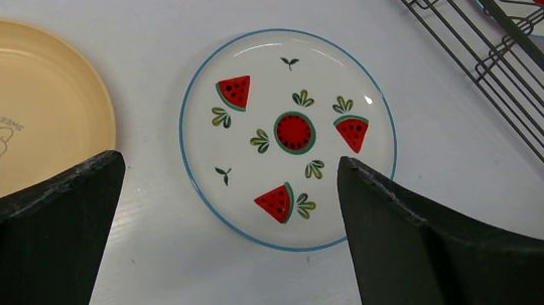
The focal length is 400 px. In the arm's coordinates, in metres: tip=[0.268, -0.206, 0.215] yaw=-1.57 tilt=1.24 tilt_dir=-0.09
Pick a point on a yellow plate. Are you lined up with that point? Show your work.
Yellow plate: pixel (16, 108)
Going straight down, the gripper lands at: (177, 215)
Error right in the picture ≈ -0.136 m
Error up in the picture ≈ 0.080 m
Picture right, in the arm's axes = (cos(yaw), sin(yaw)) = (cos(-1.57), sin(-1.57)) = (0.001, -1.000)
Picture up, in the arm's axes = (-sin(yaw), cos(yaw)) = (1.000, 0.001)
Move = error right × picture right + error up × picture up = -0.136 × (0.001, -1.000) + 0.080 × (1.000, 0.001) = (0.080, 0.136) m
Goal = tip + move = (0.268, -0.206) + (0.080, 0.136) = (0.348, -0.070) m
Length of the move = √(0.080² + 0.136²) = 0.158 m
Lined up (within 0.02 m)? 0.158 ≥ 0.02, so no
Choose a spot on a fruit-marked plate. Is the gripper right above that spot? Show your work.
Fruit-marked plate: pixel (280, 103)
Going straight down, the gripper lands at: (177, 215)
Error right in the picture ≈ 0.089 m
Error up in the picture ≈ 0.106 m
Picture right, in the arm's axes = (cos(yaw), sin(yaw)) = (cos(-1.57), sin(-1.57)) = (0.001, -1.000)
Picture up, in the arm's axes = (-sin(yaw), cos(yaw)) = (1.000, 0.001)
Move = error right × picture right + error up × picture up = 0.089 × (0.001, -1.000) + 0.106 × (1.000, 0.001) = (0.106, -0.089) m
Goal = tip + move = (0.268, -0.206) + (0.106, -0.089) = (0.374, -0.295) m
Length of the move = √(0.106² + (-0.089)²) = 0.138 m
Lined up (within 0.02 m)? 0.138 ≥ 0.02, so no
